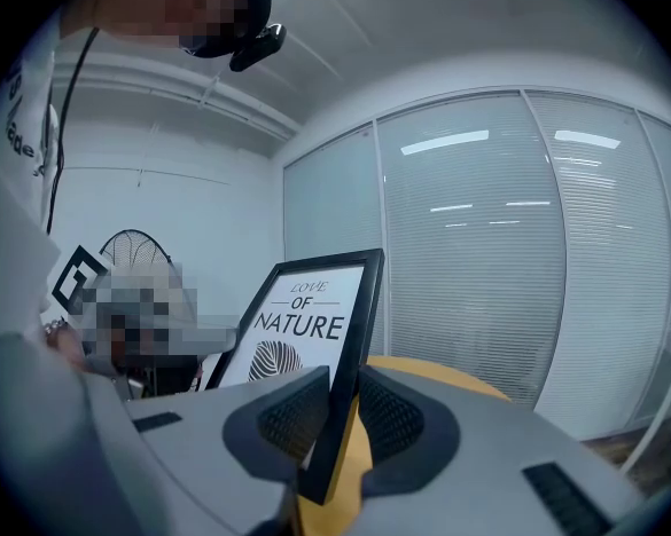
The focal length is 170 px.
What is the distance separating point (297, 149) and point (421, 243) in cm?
157.3

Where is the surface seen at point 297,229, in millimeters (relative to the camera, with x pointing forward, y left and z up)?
(1662, 369, 376)

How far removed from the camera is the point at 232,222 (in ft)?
5.059

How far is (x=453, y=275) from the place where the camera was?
907 millimetres

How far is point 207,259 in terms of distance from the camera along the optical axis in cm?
135.3

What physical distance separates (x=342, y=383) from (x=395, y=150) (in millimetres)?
1404

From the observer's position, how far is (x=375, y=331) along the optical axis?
1.211 m

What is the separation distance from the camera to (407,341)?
3.541ft

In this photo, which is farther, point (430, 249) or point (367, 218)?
point (367, 218)

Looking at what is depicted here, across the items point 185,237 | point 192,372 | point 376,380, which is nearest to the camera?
point 376,380

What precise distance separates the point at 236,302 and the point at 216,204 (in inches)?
37.75

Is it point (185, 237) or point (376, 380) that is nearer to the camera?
point (376, 380)

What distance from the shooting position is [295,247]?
1694mm

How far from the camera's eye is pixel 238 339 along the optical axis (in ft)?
0.526

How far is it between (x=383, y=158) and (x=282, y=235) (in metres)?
1.203

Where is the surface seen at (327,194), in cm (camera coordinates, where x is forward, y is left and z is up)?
(143.6, 7.1, 63.7)

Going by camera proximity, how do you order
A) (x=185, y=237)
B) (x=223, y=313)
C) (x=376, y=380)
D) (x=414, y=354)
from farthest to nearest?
(x=223, y=313)
(x=185, y=237)
(x=414, y=354)
(x=376, y=380)

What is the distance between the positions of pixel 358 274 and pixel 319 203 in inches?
57.83

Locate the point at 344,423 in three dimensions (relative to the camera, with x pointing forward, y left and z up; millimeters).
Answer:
(88, -5, -100)

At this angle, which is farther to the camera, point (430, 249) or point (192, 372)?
point (430, 249)

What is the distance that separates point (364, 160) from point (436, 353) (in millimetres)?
1482

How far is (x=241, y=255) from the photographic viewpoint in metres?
1.589

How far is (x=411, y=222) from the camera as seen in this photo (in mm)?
1051
